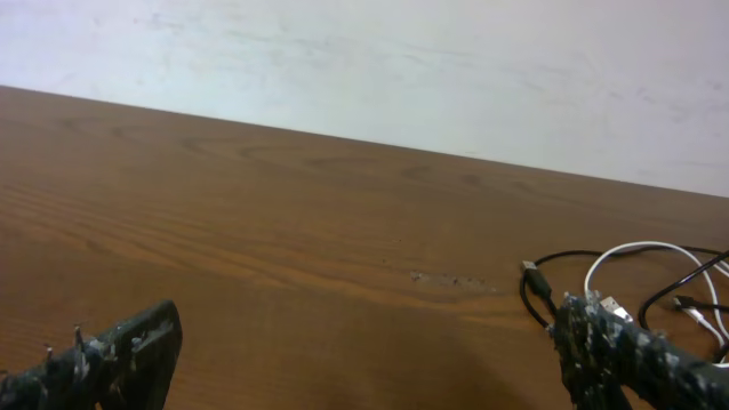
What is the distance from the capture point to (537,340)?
1.009 ft

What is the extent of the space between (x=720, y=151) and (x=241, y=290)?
0.700 m

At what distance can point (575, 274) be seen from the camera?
1.265 feet

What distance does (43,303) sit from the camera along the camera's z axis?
0.284 metres

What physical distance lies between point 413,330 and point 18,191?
44.5 cm

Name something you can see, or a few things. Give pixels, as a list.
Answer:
- cables (658, 296)

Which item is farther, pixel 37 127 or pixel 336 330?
pixel 37 127

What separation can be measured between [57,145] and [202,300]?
0.377 meters

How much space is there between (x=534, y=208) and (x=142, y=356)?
0.495 metres

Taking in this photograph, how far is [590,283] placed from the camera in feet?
1.234

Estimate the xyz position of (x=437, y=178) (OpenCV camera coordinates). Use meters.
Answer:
(0.104, -0.038, 0.533)

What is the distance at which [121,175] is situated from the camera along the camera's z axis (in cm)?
44.8

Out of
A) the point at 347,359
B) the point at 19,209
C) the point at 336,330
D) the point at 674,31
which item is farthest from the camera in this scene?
the point at 674,31

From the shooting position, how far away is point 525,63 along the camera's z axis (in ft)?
1.730

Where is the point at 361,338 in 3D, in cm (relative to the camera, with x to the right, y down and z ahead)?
(-0.2, 10.4, 29.0)

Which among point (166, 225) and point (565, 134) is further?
point (565, 134)

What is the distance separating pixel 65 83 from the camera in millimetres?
631

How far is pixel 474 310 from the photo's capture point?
1.076 feet
